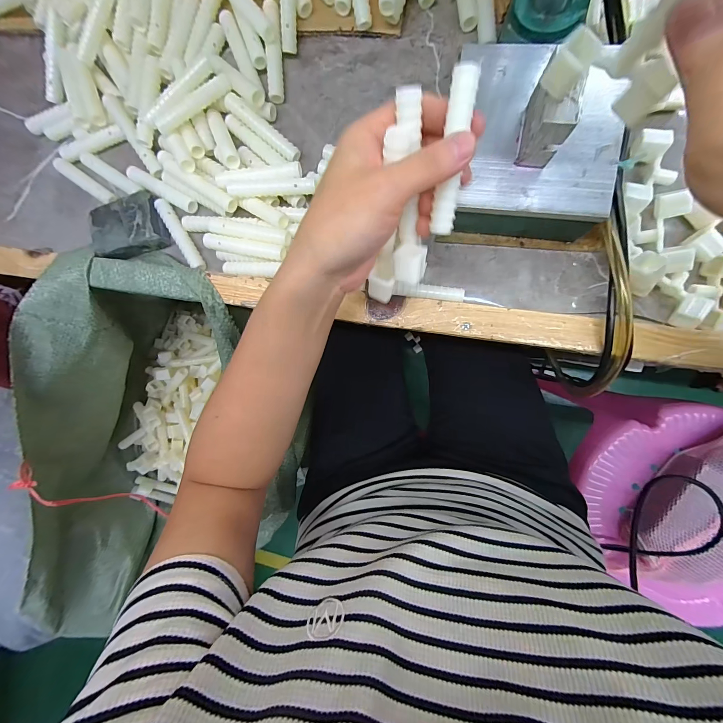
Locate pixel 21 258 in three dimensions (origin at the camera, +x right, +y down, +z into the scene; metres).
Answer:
(-0.348, -0.106, 0.322)

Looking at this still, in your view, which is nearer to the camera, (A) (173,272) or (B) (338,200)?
(B) (338,200)

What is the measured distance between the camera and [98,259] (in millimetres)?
314

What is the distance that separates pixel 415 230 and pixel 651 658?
0.273 m

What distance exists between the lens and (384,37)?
29.2 centimetres

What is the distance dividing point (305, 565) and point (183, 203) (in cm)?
34.9

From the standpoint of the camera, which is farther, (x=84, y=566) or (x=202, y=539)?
(x=84, y=566)

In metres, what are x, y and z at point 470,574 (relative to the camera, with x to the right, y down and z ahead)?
(0.079, 0.154, 0.227)

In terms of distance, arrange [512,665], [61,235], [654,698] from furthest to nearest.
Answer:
[61,235] → [512,665] → [654,698]

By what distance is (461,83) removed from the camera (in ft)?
0.533

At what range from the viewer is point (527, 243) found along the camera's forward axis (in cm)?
28.0

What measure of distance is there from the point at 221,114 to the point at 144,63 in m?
0.080

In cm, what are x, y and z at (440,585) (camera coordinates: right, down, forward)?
(5.5, 15.6, 21.9)

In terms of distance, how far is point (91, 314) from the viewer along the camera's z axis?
33.1 centimetres

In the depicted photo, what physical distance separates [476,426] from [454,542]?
0.213 metres

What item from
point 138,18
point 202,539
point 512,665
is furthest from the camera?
point 138,18

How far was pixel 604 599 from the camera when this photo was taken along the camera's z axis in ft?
0.638

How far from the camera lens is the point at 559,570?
220mm

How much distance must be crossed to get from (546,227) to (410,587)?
11.80 inches

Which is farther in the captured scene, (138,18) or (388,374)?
(388,374)

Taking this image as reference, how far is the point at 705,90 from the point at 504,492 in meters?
0.348

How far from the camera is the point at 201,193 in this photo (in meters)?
0.305

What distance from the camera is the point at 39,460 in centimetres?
38.2
